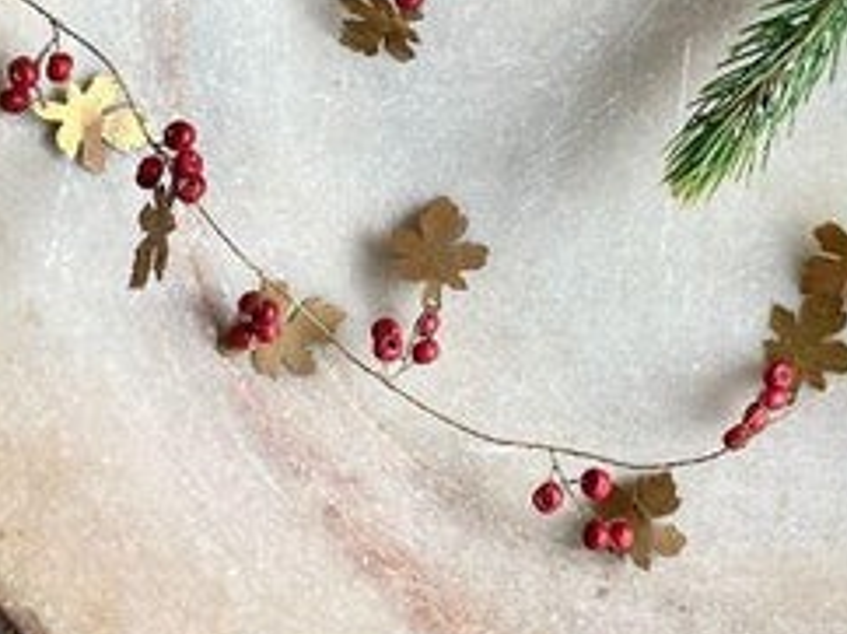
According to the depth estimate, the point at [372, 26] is 91.7cm from the camera.
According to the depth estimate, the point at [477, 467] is 93.0cm from the camera.
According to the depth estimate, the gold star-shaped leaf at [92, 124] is 90.1cm from the camera.
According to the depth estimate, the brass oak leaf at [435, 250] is 91.9cm from the camera.
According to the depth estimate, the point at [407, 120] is 92.6cm from the camera.
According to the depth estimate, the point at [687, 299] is 93.1cm from the camera.
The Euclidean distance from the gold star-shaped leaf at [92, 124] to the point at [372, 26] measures 8.4cm.
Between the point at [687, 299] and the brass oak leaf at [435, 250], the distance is 7.6cm.
